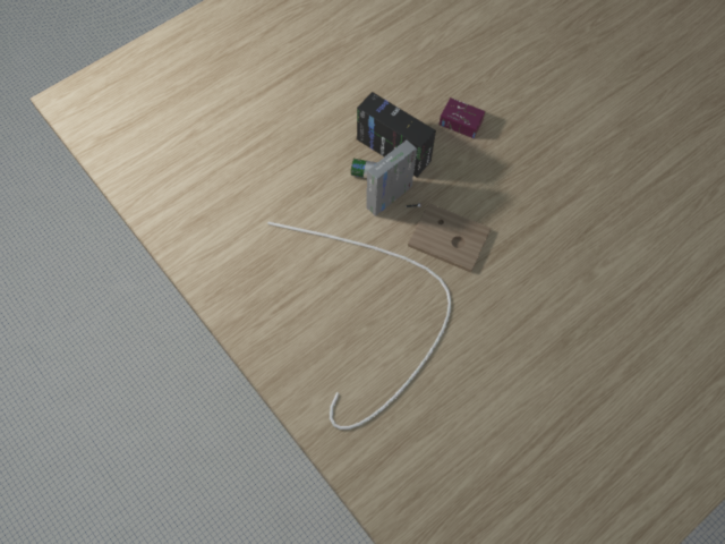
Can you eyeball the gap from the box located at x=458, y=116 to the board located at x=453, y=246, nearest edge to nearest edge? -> 140 mm.
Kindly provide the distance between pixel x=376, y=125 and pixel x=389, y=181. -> 99 mm.
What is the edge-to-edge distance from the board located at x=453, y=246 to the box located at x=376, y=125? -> 50 mm.
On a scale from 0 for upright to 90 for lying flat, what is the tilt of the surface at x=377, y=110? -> 90 deg.
